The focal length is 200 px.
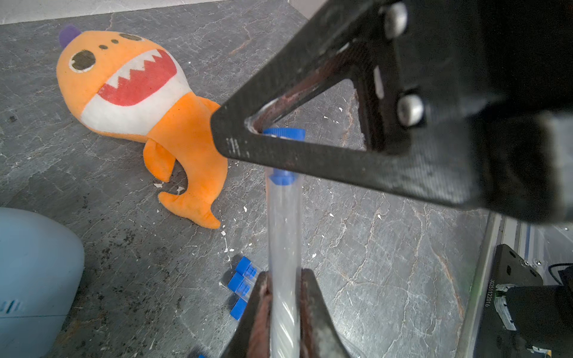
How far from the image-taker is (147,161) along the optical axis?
8.61 inches

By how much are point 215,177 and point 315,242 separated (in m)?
0.145

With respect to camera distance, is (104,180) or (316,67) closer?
(316,67)

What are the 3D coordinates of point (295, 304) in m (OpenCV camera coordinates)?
(0.004, 0.051, 0.082)

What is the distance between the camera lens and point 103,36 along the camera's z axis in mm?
202

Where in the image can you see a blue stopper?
(284, 132)

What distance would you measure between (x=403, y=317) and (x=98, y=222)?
0.356m

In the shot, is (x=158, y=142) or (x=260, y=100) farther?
(x=158, y=142)

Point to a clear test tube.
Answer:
(284,236)

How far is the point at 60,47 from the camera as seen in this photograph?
292mm

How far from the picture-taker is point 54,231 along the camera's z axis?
5.71 inches

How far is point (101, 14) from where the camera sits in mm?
347

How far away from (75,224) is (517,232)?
645 millimetres

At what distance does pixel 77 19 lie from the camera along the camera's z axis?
1.074ft

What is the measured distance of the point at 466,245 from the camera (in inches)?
12.63

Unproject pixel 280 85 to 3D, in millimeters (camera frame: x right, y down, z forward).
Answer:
(-2, -25, 62)

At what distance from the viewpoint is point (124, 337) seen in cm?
17.2

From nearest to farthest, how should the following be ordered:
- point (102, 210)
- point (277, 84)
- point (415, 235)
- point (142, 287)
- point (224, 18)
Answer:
point (277, 84), point (142, 287), point (102, 210), point (415, 235), point (224, 18)

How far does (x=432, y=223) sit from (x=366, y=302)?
179 millimetres
